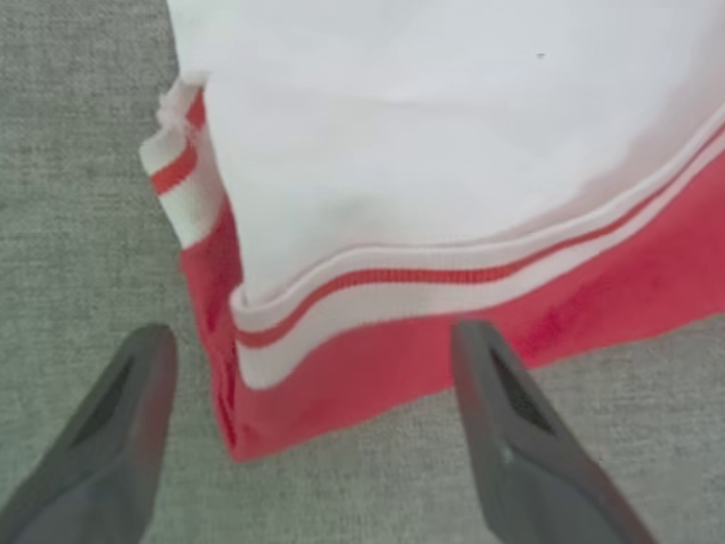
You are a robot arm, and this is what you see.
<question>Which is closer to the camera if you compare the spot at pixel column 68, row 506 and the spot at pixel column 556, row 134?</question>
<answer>the spot at pixel column 68, row 506</answer>
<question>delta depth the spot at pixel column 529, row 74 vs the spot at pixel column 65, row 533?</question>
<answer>about 7.2 centimetres</answer>
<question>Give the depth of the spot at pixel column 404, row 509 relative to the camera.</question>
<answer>about 14.8 centimetres</answer>
